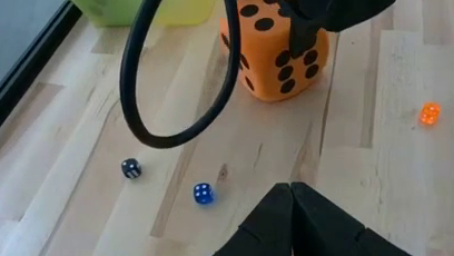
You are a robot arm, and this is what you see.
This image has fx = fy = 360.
Left or right: where is the orange die at x=431, y=108 relative to the jaws? right
How far apart sideways are the gripper tips and the yellow tray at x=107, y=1, and in what direction? Measure in millimetres. 196 to the left
Quick one: in the hand's frame, is the yellow tray up or down from the tool line, and how far? Measure in millimetres. 56 up
Tell me how far into the scene the orange die at x=431, y=108 sits, measured from the camera. Measure in millimetres. Digits only. 318
How far forward until the jaws are level with the yellow tray? Measure in millimetres. Digits only. 369
